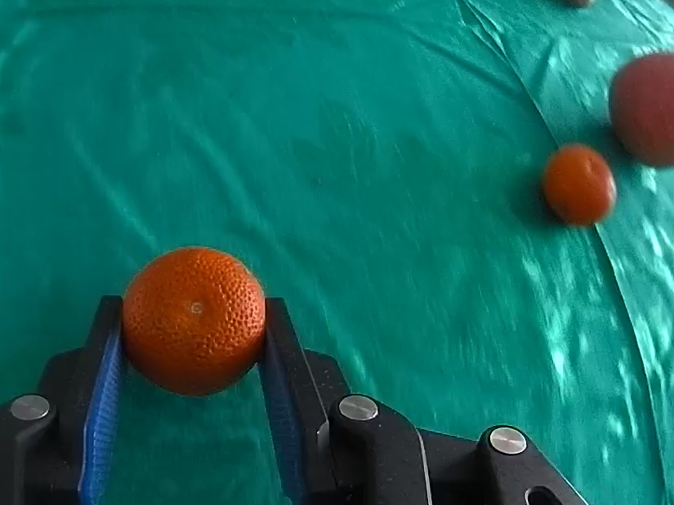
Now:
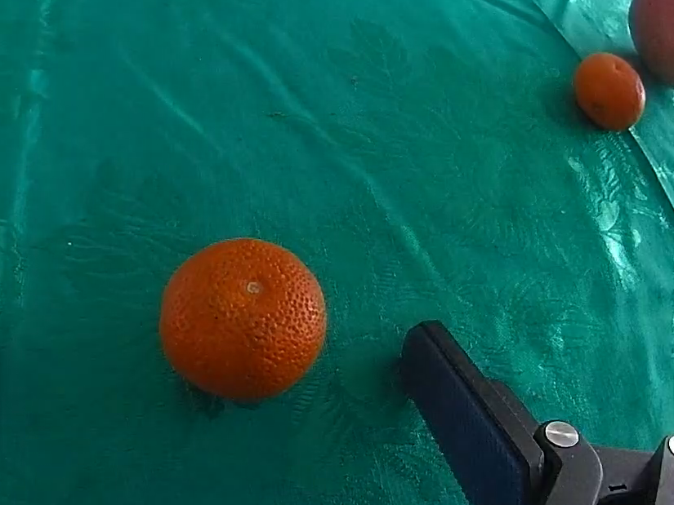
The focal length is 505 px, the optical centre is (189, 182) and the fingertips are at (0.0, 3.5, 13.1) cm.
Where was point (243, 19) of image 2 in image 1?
[205, 100]
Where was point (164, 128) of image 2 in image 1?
[118, 241]
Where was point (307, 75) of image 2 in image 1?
[269, 175]
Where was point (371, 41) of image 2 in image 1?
[339, 128]
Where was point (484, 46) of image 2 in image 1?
[456, 130]
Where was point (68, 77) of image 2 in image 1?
[19, 168]
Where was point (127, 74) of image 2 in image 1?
[80, 170]
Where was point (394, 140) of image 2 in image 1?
[352, 255]
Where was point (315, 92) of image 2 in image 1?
[276, 197]
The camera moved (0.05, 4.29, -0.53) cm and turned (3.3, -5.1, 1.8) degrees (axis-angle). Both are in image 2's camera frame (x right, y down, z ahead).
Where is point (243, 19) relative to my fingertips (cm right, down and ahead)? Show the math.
Match in image 1: (205, 100)
Lens distortion: small
Without the rotation = (205, 100) rotated by (-3.3, 5.1, -1.8) degrees = (248, 128)
Parallax in y = 128 - 19 = 109 px
Pixels from centre = 128 - 182 = -54 px
Depth = (focal length * move down - pixels from centre * move ahead) / parallax = (505 * 4.29 - (-54) * (-0.53)) / 109 = (2166.45 - 28.62) / 109 = 2137.83 / 109 = 19.6 cm
Right of the camera ~ 2.2 cm
Down from the camera ~ -6.6 cm
From the fingertips = (right, down, depth) - fingertips = (2.2, -6.6, 19.6) - (0.0, 3.5, 13.1) = (2.2, -10.1, 6.5) cm
Would the fingertips close on that exact spot? no
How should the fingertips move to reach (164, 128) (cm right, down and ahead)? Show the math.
Match in image 1: (118, 241)
Lens distortion: small
Without the rotation = (118, 241) rotated by (-3.3, 5.1, -1.8) degrees = (165, 272)
Parallax in y = 272 - 128 = 144 px
Pixels from centre = 272 - 182 = 90 px
Depth = (focal length * move down - pixels from centre * move ahead) / parallax = (505 * 4.29 - 90 * (-0.53)) / 144 = (2166.45 - (-47.7)) / 144 = 2214.15 / 144 = 15.4 cm
Right of the camera = (x - centre x) * depth / focal length = (164 - 189) * 15.4 / 505 = -0.8 cm
Down from the camera = (y - centre y) * depth / focal length = (128 - 182) * 15.4 / 505 = -1.6 cm
From the fingertips = (right, down, depth) - fingertips = (-0.8, -1.6, 15.4) - (0.0, 3.5, 13.1) = (-0.8, -5.1, 2.3) cm
Would the fingertips close on that exact spot? no
